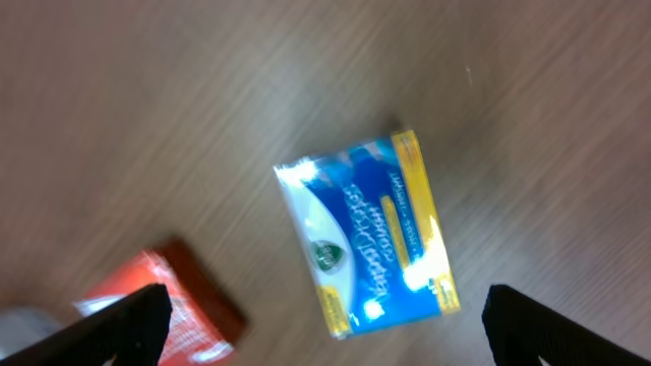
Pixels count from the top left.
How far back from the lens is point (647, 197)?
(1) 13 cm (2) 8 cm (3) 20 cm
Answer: (3) 20 cm
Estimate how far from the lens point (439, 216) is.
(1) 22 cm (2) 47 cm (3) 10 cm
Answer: (1) 22 cm
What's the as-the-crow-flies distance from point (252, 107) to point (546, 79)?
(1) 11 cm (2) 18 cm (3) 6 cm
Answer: (2) 18 cm
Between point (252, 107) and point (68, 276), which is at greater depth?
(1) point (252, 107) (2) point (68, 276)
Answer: (2) point (68, 276)
